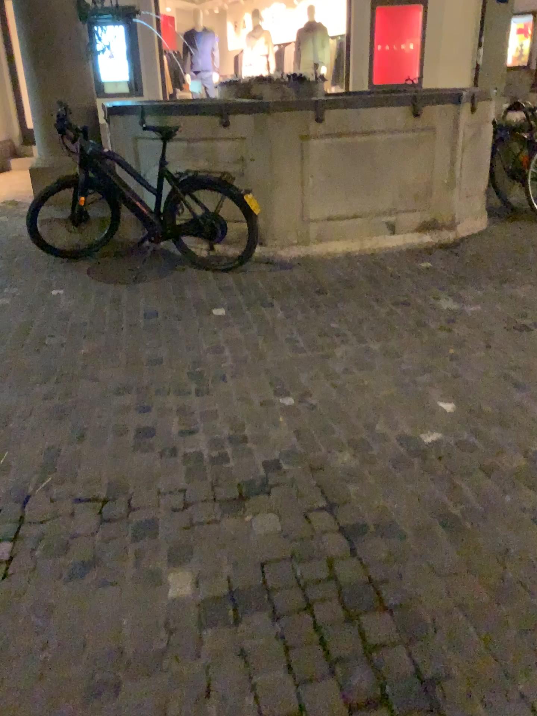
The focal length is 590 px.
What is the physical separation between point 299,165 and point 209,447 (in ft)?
8.39

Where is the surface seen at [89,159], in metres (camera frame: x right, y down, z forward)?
(-1.22, -1.31, 4.08)

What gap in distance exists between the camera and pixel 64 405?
2646 mm

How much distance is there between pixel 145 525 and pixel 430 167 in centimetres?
359

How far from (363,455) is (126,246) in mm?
3133

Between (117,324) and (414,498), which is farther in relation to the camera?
(117,324)

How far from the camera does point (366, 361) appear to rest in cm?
299

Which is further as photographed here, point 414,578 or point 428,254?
point 428,254

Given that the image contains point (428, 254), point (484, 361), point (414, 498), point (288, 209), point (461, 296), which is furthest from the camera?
point (428, 254)

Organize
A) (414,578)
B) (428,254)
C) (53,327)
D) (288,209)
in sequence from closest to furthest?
(414,578)
(53,327)
(288,209)
(428,254)

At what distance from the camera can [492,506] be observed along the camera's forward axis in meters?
1.93

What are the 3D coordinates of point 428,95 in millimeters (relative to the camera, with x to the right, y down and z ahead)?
(1155, -1835, 4270)

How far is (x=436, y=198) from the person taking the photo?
14.9 ft

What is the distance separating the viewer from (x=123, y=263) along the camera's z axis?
445 centimetres

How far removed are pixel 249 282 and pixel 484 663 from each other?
298 centimetres

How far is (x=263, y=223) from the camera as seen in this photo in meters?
4.28

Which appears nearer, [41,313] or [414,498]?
[414,498]

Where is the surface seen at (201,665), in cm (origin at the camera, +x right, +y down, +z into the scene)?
(-16, 75, 141)

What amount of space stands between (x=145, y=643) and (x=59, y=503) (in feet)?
2.31

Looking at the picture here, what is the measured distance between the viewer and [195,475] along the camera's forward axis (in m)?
2.14

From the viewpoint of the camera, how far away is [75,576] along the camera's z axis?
1.70 metres

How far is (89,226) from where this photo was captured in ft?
15.4

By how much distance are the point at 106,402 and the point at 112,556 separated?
100 cm
